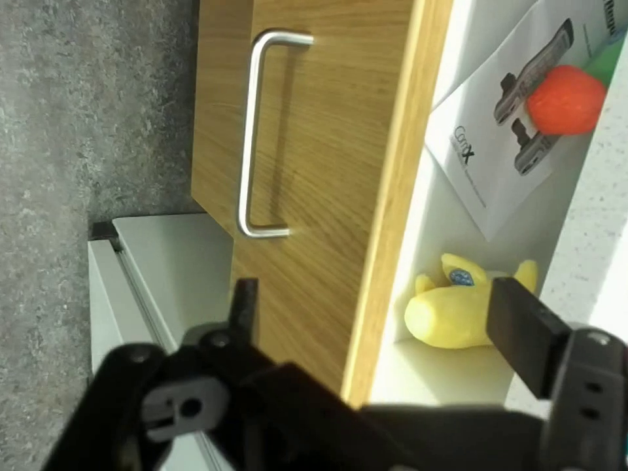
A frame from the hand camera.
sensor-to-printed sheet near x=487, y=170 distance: 40 cm
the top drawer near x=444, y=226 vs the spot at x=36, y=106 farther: The spot at x=36, y=106
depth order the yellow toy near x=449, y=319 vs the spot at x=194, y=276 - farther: The spot at x=194, y=276
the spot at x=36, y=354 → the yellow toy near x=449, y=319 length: 94 cm
